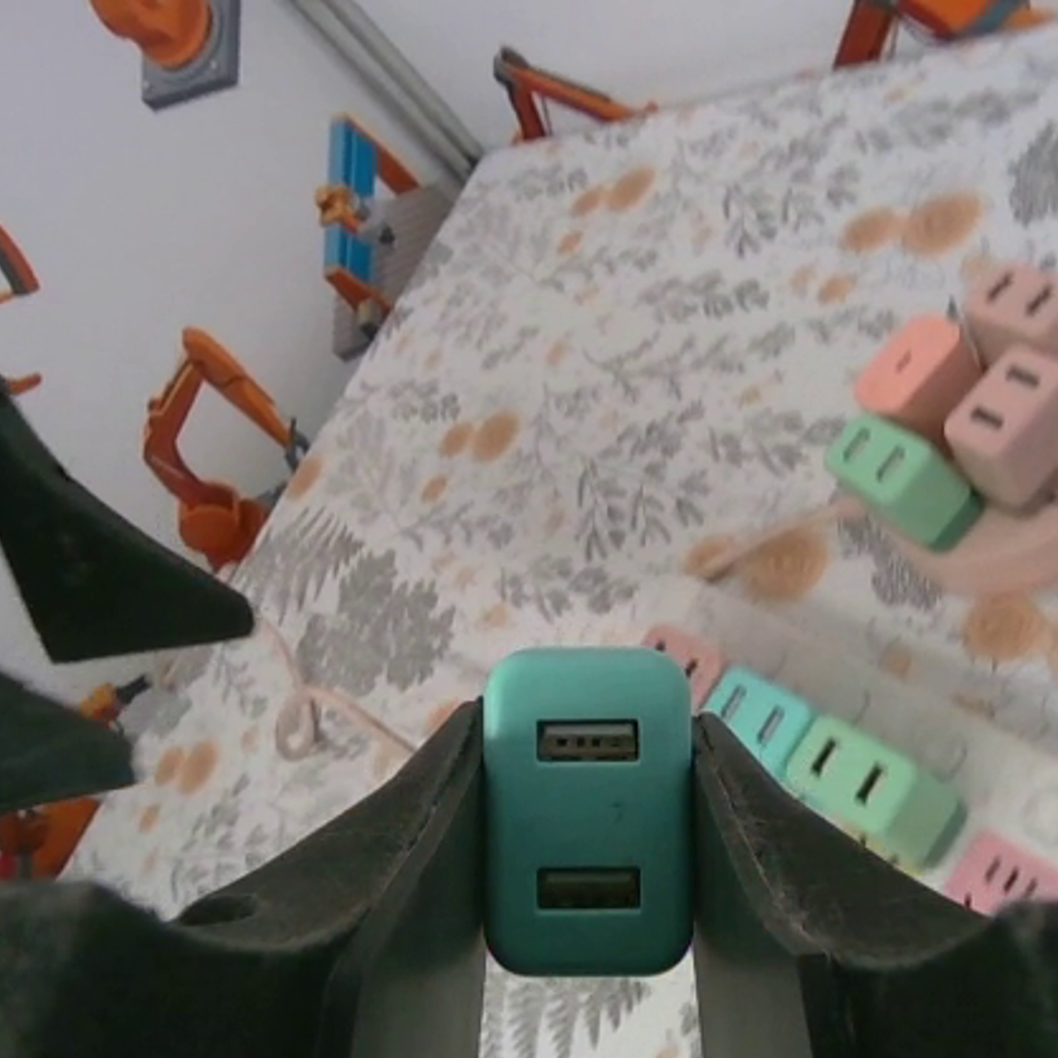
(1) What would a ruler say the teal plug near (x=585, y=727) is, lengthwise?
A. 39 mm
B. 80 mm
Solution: A. 39 mm
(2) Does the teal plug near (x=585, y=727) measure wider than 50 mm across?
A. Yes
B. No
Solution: B. No
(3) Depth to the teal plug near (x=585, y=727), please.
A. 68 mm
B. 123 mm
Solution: B. 123 mm
